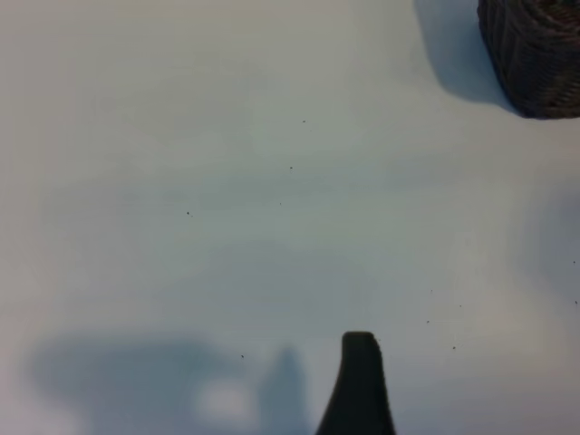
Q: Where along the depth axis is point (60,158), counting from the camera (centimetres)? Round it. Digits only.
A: 39
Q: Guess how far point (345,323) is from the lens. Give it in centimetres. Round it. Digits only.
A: 33
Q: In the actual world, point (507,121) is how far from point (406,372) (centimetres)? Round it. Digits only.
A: 24
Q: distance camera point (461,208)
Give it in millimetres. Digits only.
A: 373
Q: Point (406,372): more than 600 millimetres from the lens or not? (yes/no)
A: no
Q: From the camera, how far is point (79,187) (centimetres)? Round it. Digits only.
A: 37
